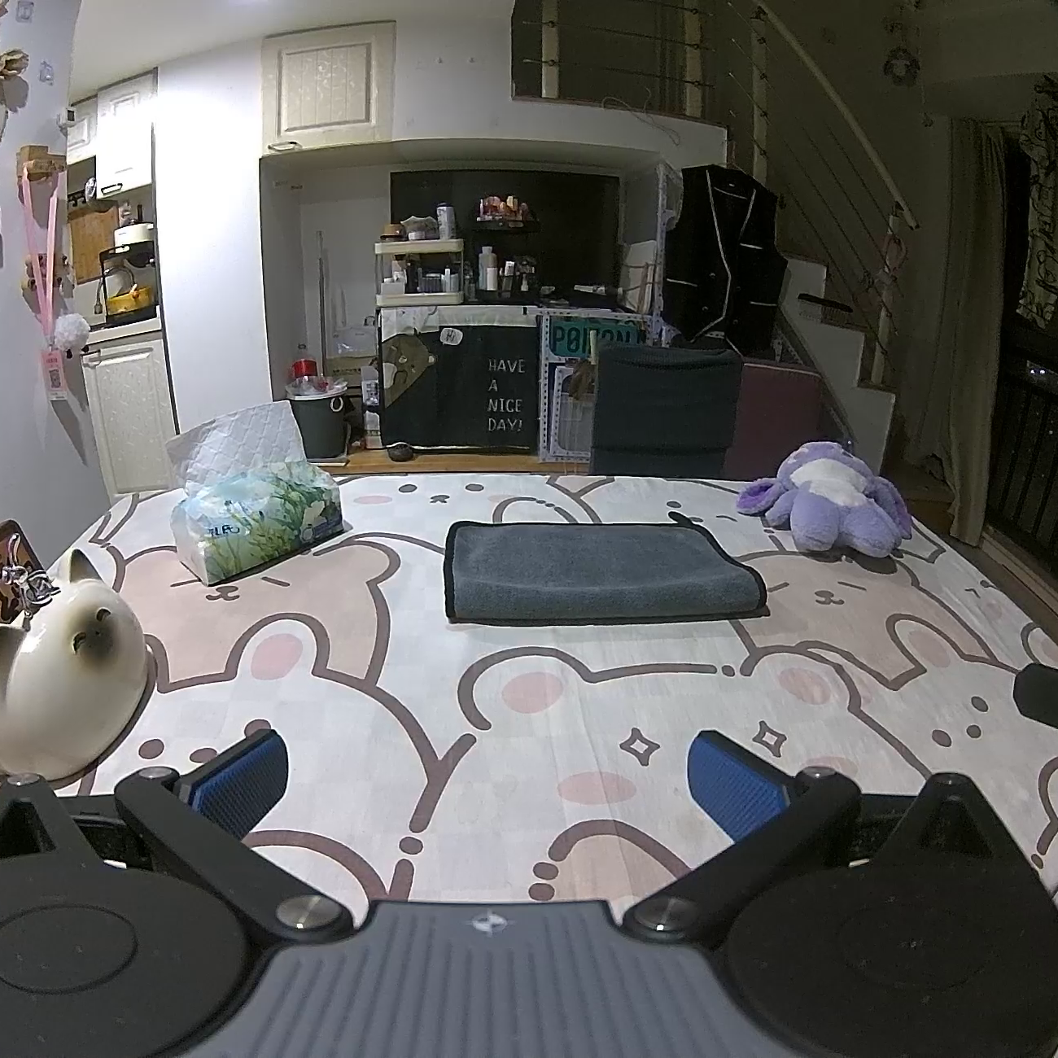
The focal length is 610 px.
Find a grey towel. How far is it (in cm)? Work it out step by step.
Pixel: (504, 574)
Edges: (445, 574), (754, 570)
Size in the image = √((754 − 445)² + (574 − 570)²) = 309 px
Actual size ≈ 29.5 cm
Distance from the camera = focal length × actual size / size in the image = 610 × 29.5 / 309 = 58.2 cm
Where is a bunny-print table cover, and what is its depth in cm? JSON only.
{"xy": [464, 762], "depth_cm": 39.3}
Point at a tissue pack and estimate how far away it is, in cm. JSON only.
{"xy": [247, 519], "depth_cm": 57.5}
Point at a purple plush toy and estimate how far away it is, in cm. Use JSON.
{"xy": [825, 494], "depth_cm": 64.9}
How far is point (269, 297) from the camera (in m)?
1.994
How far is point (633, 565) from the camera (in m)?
0.604
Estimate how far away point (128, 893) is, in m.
0.056
